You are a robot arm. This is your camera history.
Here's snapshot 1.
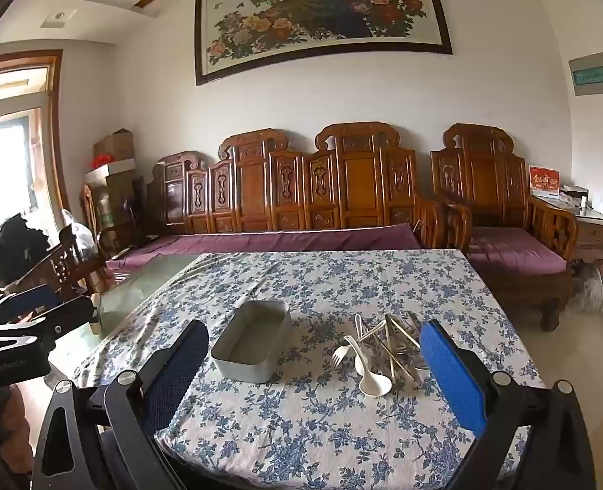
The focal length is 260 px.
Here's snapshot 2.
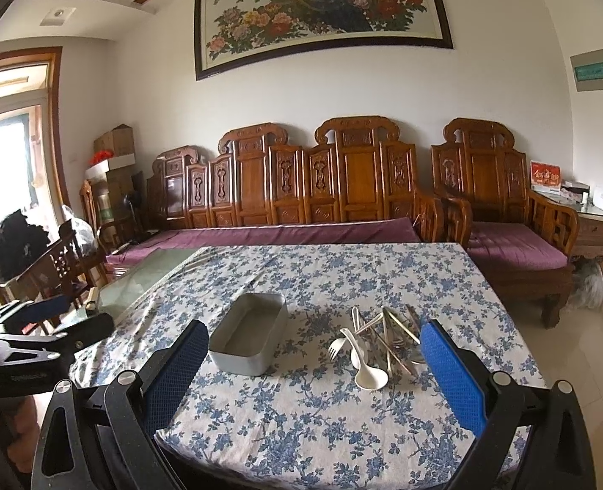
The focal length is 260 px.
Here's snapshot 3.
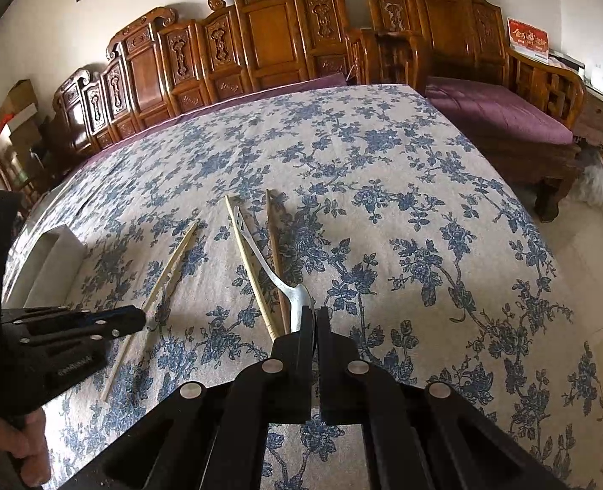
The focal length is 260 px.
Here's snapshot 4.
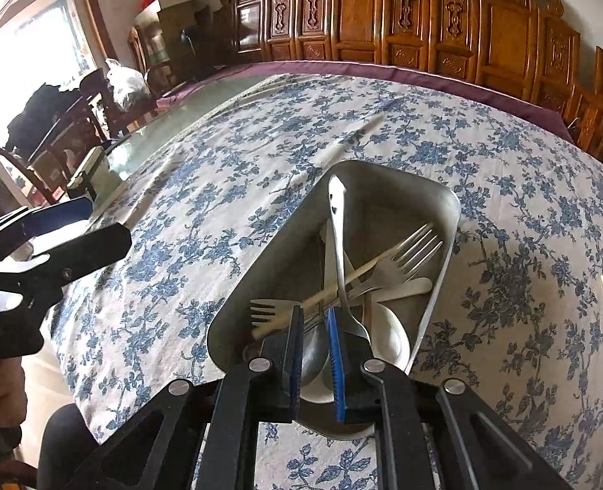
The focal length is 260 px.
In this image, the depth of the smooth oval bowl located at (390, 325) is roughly 16 centimeters.
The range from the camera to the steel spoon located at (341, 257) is 20 centimeters.
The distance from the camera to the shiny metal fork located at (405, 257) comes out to 20 centimeters.
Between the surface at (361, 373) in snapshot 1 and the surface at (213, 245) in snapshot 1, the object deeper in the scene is the surface at (213, 245) in snapshot 1.
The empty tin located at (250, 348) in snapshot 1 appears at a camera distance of 54 centimeters.
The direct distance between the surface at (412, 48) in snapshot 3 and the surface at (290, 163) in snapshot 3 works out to 52 centimeters.
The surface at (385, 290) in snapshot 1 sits 69 centimeters from the camera.
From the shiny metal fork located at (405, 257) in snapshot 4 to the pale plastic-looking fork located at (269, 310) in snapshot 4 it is 12 centimeters.
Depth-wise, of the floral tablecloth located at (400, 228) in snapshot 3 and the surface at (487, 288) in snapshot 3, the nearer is the surface at (487, 288) in snapshot 3.
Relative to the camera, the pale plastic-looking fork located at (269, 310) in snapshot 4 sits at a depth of 19 centimeters.
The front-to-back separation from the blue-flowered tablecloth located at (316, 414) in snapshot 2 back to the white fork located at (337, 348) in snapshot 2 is 11 centimeters.
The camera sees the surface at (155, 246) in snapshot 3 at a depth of 25 centimeters.
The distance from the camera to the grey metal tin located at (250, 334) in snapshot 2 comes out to 56 centimeters.
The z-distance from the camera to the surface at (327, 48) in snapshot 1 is 133 centimeters.
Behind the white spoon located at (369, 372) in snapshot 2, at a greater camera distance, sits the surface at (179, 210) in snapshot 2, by 150 centimeters.
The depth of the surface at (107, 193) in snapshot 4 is 42 centimeters.
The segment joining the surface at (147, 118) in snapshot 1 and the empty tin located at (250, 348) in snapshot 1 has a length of 222 centimeters.
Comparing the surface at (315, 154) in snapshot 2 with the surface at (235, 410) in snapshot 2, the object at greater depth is the surface at (315, 154) in snapshot 2.
